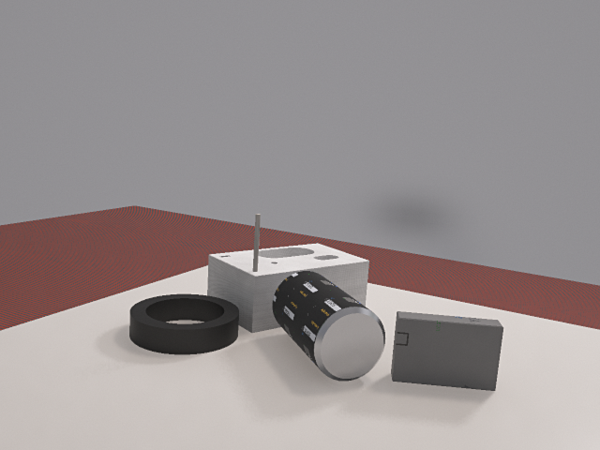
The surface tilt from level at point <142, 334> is 90°.
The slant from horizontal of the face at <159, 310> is 90°.
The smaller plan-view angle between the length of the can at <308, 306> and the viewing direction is 21°.
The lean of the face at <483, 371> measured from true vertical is 0°.
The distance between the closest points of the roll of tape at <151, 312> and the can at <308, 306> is 3 cm.
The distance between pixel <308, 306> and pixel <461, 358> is 14 cm.
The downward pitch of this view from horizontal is 11°.
